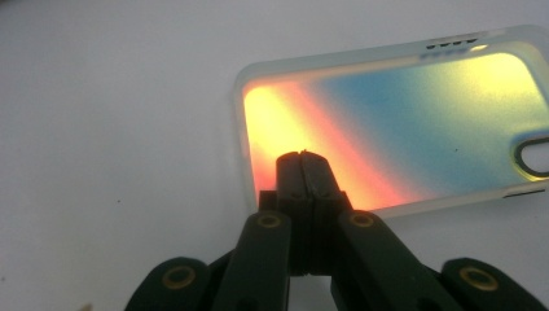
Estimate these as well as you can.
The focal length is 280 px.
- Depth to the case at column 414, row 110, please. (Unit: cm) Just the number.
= 13.2
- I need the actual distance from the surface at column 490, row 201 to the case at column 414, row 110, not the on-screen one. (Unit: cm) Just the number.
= 5.0
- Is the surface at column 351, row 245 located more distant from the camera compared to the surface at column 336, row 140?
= no
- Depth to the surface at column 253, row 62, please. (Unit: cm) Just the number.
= 14.1
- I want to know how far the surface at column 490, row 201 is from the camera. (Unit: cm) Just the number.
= 11.9
